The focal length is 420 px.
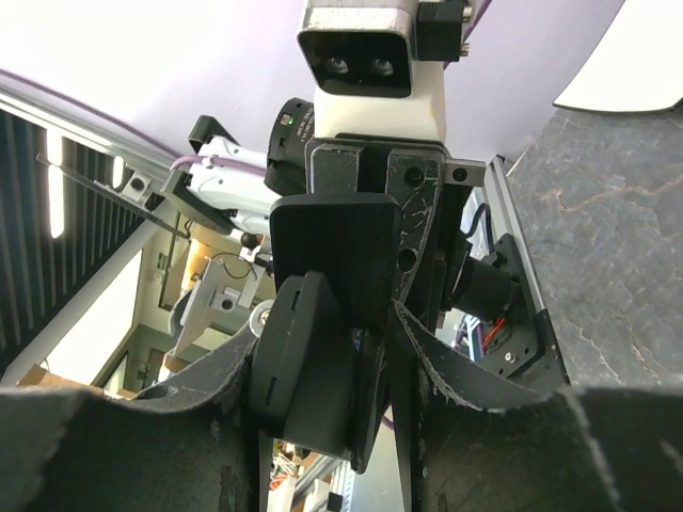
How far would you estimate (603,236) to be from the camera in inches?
15.20

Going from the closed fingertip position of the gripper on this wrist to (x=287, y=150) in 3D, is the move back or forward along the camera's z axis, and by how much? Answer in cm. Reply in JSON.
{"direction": "forward", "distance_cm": 11.7}

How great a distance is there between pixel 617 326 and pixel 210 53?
664mm

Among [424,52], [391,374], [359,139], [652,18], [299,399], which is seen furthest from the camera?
[652,18]

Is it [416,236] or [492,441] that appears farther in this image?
[416,236]

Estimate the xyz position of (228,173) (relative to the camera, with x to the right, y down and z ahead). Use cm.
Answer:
(-10.5, -7.9, 39.4)

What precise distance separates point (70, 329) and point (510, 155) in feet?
14.050

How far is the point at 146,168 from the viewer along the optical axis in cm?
79.1

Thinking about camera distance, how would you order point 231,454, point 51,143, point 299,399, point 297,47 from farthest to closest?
point 51,143
point 297,47
point 299,399
point 231,454

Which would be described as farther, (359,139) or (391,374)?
(359,139)

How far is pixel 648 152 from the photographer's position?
37.4 centimetres

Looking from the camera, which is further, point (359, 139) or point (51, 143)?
point (51, 143)

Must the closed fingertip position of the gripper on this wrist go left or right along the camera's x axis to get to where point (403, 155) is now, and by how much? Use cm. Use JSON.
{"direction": "right", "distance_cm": 2.7}

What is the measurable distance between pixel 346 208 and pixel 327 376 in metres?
0.048

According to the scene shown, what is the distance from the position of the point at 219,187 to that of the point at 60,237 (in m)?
3.876

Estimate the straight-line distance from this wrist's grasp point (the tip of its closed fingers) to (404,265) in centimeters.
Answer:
3.6

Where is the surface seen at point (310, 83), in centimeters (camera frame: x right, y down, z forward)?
(-4.8, -28.0, 67.2)

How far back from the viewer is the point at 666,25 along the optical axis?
0.407 meters

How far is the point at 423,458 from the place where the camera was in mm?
76

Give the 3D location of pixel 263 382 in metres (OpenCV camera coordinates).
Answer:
(-0.017, 0.028, 0.092)

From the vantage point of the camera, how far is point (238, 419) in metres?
0.069

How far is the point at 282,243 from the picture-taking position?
130 mm

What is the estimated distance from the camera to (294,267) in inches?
5.24

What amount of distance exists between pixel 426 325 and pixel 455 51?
113 millimetres

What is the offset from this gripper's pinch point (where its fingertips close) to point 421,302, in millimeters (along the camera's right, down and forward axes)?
(37, 1, 30)

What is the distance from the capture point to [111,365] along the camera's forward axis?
4.257m

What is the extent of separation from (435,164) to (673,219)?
0.902 ft
